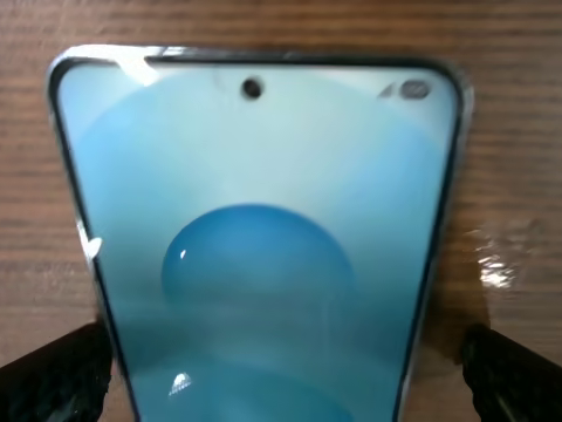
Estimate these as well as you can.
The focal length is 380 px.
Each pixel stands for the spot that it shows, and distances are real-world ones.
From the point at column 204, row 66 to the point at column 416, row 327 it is seven centimetres.
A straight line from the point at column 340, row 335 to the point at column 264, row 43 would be six centimetres long.
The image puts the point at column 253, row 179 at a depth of seven centimetres.
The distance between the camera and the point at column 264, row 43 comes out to seven centimetres.
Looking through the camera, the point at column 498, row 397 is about eight centimetres away.
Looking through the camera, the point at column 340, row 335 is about eight centimetres away.
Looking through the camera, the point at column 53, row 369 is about eight centimetres away.
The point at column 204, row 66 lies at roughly six centimetres from the camera.
